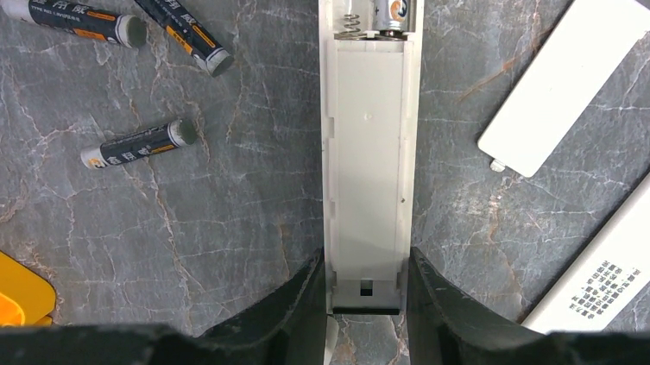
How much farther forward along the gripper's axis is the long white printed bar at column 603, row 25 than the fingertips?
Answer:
3.6cm.
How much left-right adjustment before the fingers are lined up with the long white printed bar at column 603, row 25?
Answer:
7.4cm to the right.
